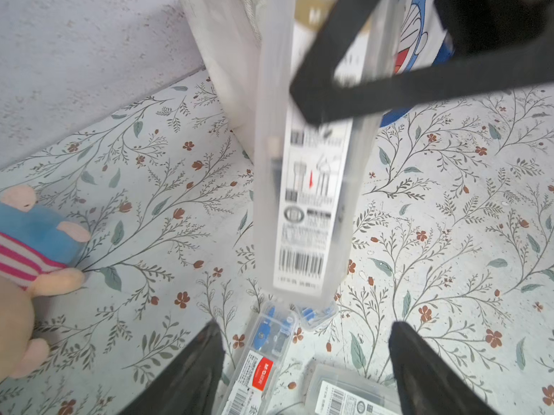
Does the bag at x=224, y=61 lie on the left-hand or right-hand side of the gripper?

left

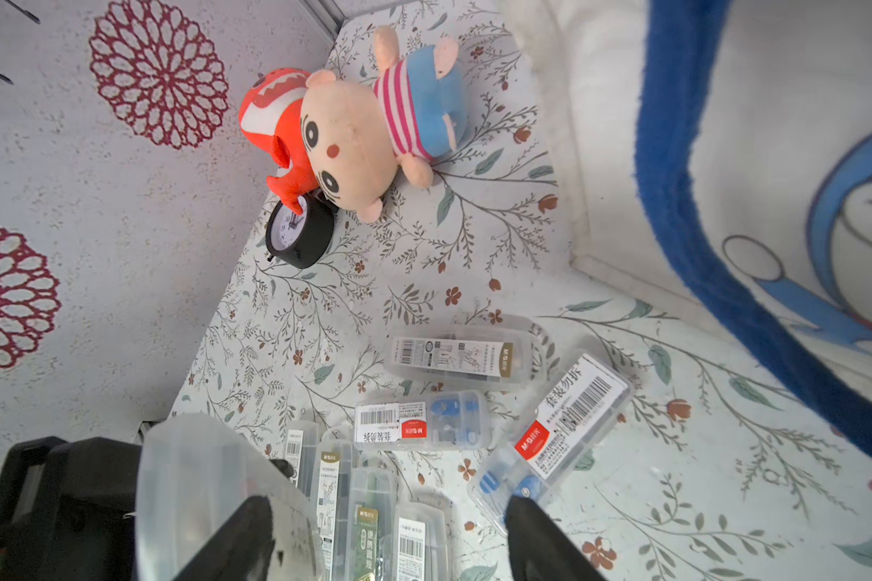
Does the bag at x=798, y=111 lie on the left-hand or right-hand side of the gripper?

right

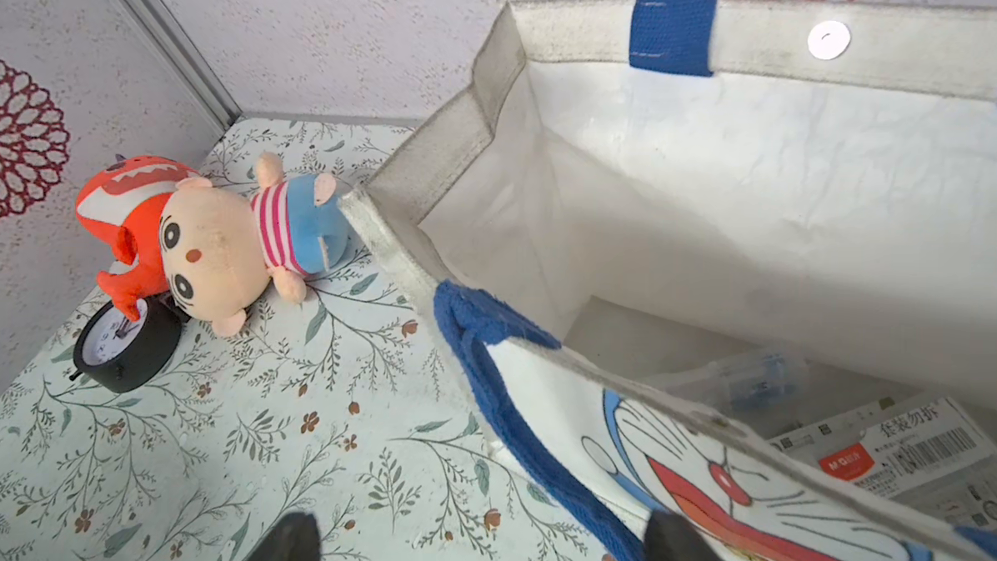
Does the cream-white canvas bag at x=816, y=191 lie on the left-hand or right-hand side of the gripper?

right

